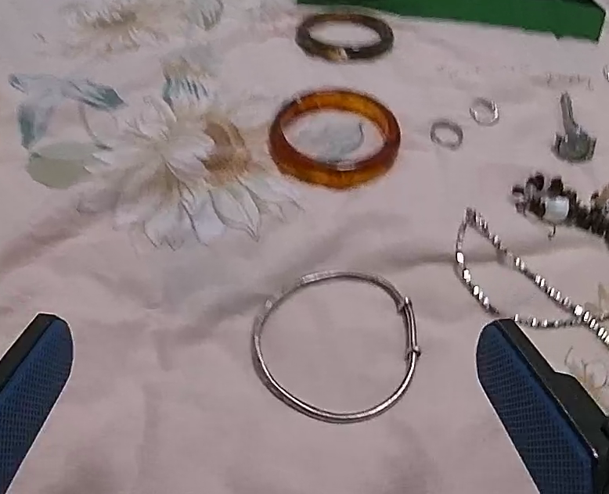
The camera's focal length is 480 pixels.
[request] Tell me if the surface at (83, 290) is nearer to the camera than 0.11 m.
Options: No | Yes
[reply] No
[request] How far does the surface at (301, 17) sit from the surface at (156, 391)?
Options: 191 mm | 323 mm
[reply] 323 mm
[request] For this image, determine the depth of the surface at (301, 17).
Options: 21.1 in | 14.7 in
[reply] 14.7 in
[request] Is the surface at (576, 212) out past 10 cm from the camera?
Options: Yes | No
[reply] Yes
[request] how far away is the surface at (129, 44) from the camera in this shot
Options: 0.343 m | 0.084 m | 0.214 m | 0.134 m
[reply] 0.343 m
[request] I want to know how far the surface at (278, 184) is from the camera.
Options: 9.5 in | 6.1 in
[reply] 9.5 in
